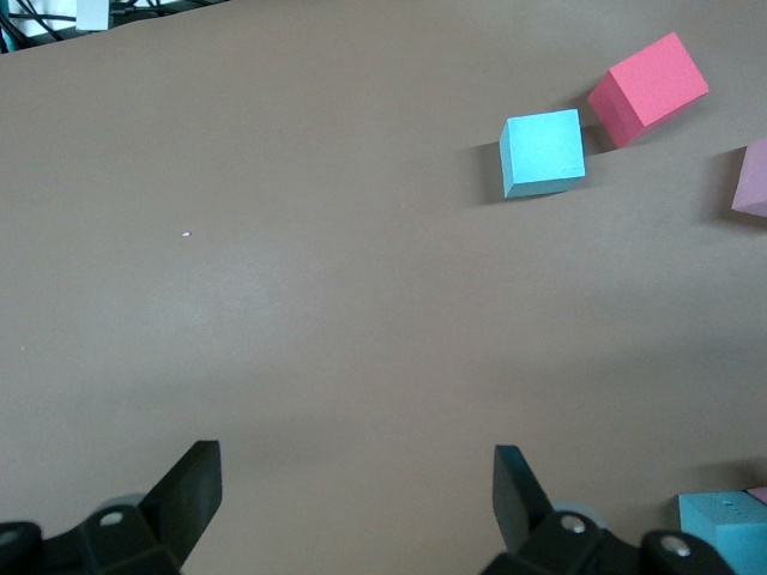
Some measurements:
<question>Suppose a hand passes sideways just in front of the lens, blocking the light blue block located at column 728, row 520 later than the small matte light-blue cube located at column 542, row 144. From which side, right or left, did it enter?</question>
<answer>left</answer>
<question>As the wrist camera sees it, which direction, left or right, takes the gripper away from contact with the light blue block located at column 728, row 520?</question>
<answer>left</answer>
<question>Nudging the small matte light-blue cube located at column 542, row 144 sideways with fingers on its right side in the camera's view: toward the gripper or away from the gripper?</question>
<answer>toward the gripper</answer>
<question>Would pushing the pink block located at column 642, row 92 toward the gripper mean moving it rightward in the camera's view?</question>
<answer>no</answer>
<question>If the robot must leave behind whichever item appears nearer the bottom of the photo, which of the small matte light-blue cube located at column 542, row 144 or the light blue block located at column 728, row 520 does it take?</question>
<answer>the small matte light-blue cube</answer>
